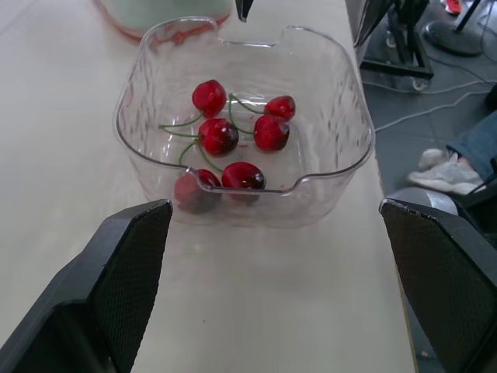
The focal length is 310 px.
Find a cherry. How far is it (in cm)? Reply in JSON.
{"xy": [210, 95], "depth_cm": 25.4}
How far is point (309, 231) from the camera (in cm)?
21.8
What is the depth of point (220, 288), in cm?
18.8
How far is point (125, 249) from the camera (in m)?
0.07
